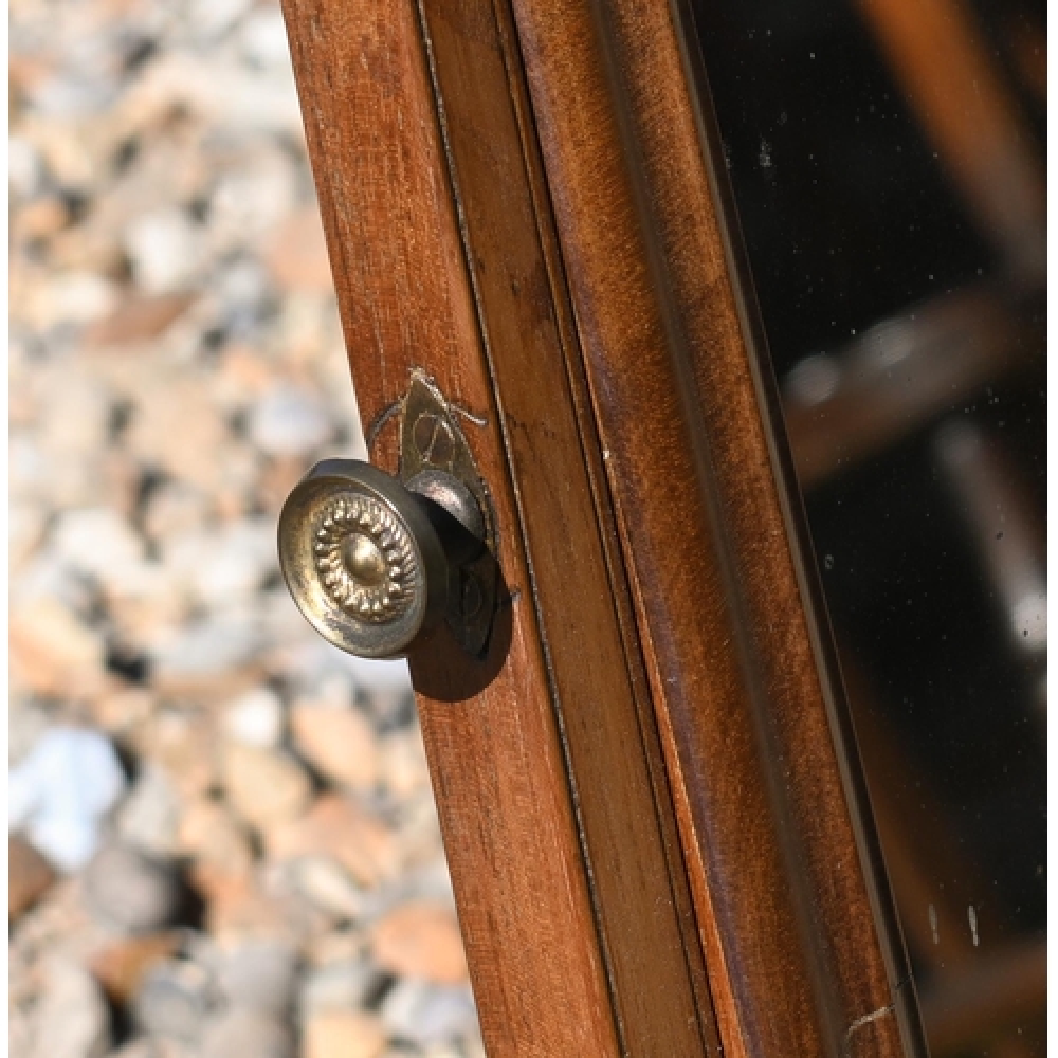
grip width for the stone at 66,794 - 0.032 meters
the stone at 66,794 range from camera - 0.849 meters
